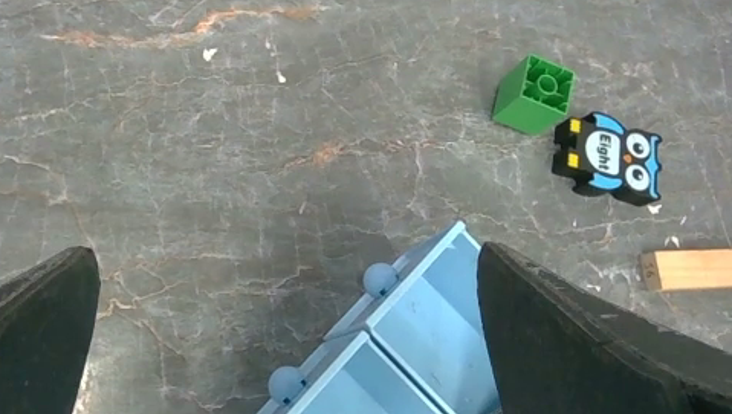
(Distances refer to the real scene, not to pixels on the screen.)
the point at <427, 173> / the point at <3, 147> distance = 253mm
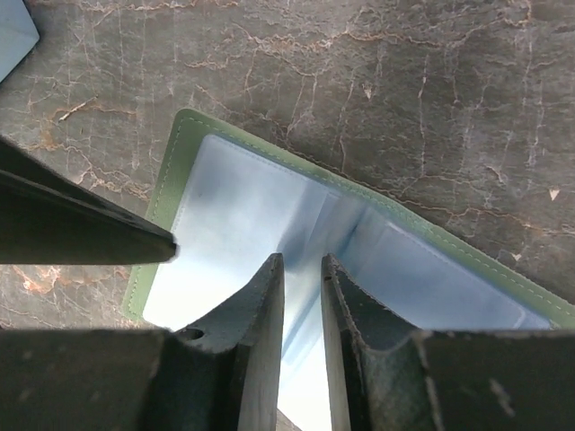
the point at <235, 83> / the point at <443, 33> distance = 84mm
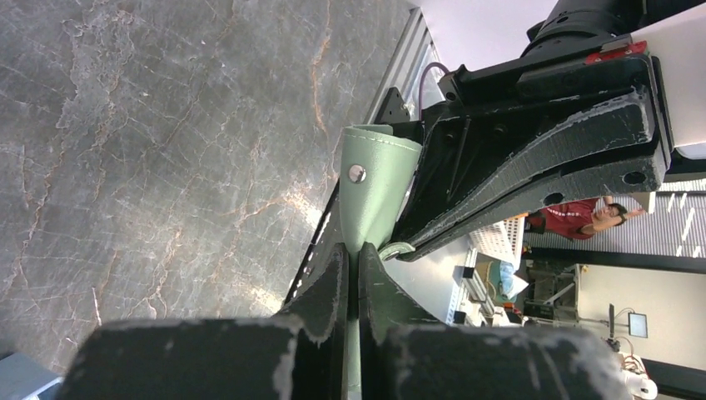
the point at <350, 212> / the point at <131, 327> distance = 99mm
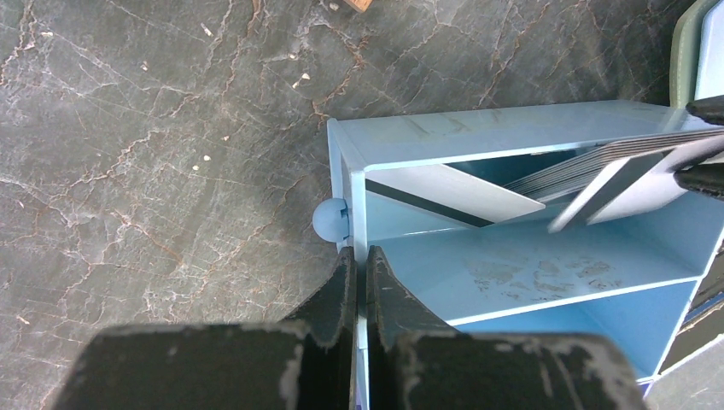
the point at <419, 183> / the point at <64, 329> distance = 209mm
